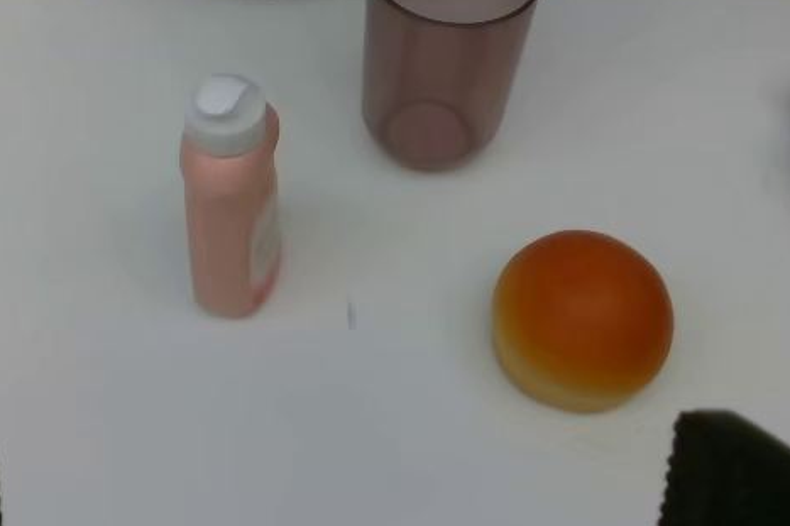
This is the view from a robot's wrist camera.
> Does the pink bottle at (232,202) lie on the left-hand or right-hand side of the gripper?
left
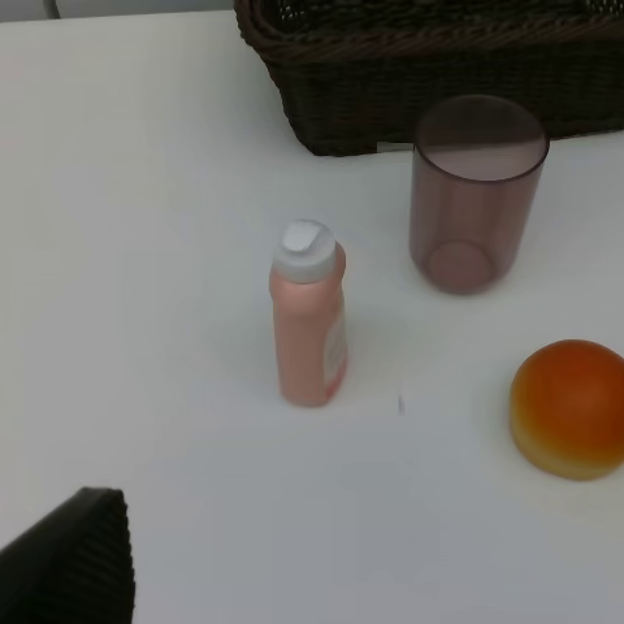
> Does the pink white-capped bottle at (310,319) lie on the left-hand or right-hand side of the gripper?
left
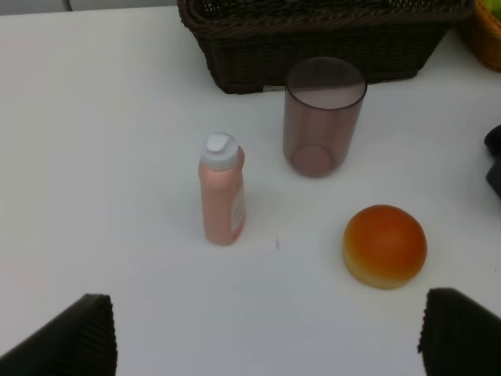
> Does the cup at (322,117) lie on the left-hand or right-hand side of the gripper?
right
